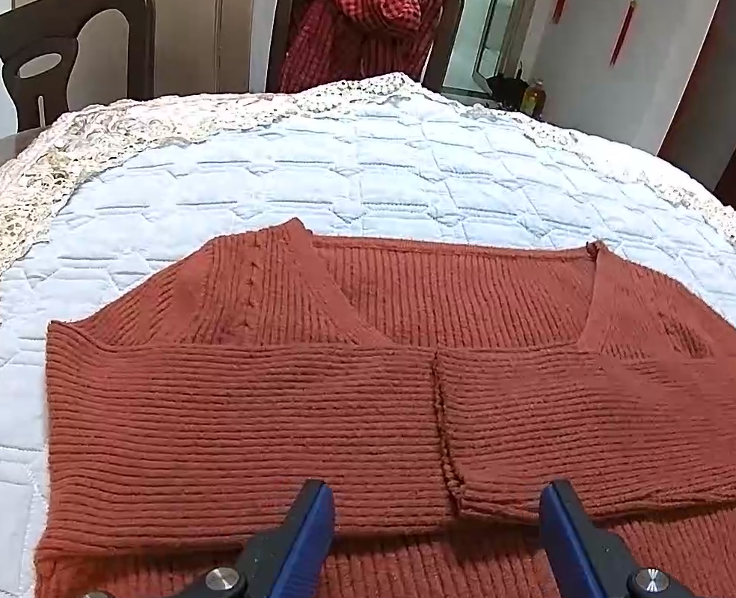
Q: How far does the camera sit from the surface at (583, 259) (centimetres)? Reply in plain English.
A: The surface at (583, 259) sits 26.5 centimetres from the camera.
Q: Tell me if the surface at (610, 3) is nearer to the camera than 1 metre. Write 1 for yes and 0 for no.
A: 0
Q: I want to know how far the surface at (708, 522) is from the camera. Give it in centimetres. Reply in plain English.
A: The distance between the lens and the surface at (708, 522) is 13.4 centimetres.
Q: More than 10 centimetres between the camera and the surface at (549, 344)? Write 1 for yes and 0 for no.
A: 1
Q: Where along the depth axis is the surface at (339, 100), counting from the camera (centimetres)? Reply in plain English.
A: The surface at (339, 100) sits 43.1 centimetres from the camera.
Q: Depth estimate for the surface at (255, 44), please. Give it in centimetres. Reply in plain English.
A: Looking through the camera, the surface at (255, 44) is about 91.1 centimetres away.
